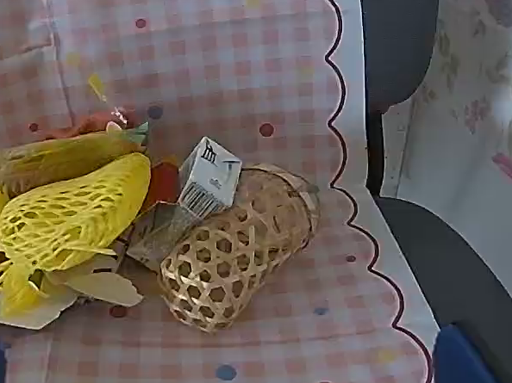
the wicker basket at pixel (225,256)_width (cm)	7
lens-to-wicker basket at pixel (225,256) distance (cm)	38
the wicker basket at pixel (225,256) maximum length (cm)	15
